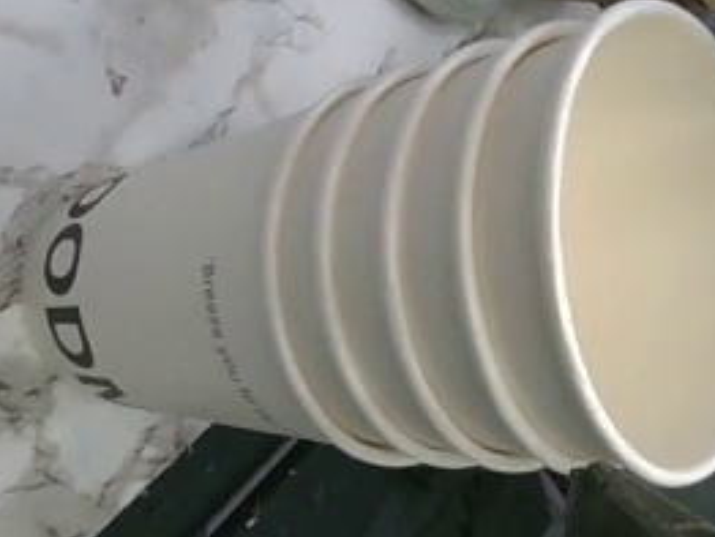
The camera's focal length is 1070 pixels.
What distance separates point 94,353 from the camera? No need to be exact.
Close to 27 cm.
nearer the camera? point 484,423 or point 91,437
That would be point 484,423.
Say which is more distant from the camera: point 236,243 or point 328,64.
Point 328,64 is further.
